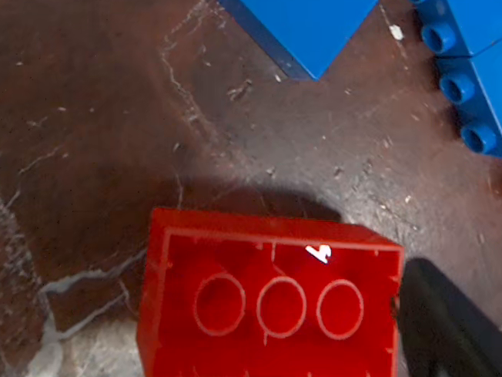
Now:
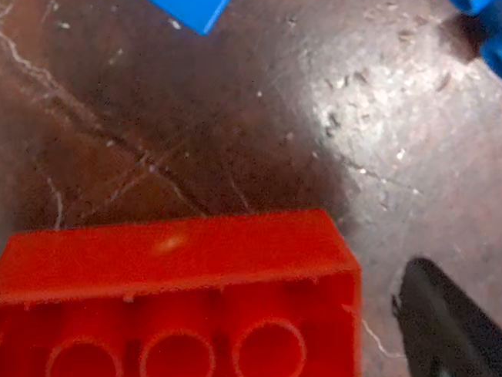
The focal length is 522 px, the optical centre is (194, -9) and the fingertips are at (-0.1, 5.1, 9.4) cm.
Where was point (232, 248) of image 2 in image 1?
[323, 224]
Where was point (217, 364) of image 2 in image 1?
[307, 310]
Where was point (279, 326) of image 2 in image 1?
[347, 286]
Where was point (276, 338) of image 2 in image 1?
[344, 297]
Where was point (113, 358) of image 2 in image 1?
[241, 293]
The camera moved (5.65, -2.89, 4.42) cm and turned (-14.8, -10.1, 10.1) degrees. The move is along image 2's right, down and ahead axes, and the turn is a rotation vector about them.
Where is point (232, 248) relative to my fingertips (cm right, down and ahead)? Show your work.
Match in image 1: (323, 224)
Lens distortion: small
With the camera's turn undone = (323, 224) rotated by (14.8, 10.1, -10.1) degrees = (440, 53)
Parallax in x = 440 - 232 = 208 px
Pixels from centre = 440 - 194 = 246 px
Depth = (focal length · move right - pixels from centre · move ahead) / parallax = (522 · 5.65 - 246 · 4.42) / 208 = (2949.3 - 1087.32) / 208 = 1861.98 / 208 = 9.0 cm
Right of the camera ≈ 0.6 cm
Down from the camera ≈ 4.1 cm
Offset = (right, down, depth) - fingertips = (0.6, 4.1, 9.0) - (-0.1, 5.1, 9.4) = (0.7, -1.0, -0.4) cm
Between the fingers? maybe
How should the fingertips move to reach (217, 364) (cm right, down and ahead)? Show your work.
Match in image 1: (307, 310)
Lens distortion: small
With the camera's turn undone = (307, 310) rotated by (14.8, 10.1, -10.1) degrees = (431, 130)
Parallax in y = 130 - 364 = -234 px
Pixels from centre = 130 - (-9) = 139 px
Depth = (focal length · move down - pixels from centre · move ahead) / parallax = (522 · (-2.89) - 139 · 4.42) / (-234) = (-1508.58 - 614.38) / (-234) = -2122.96 / (-234) = 9.1 cm
Right of the camera ≈ 0.4 cm
Down from the camera ≈ 6.1 cm
Offset = (right, down, depth) - fingertips = (0.4, 6.1, 9.1) - (-0.1, 5.1, 9.4) = (0.5, 1.0, -0.3) cm
Between the fingers? yes
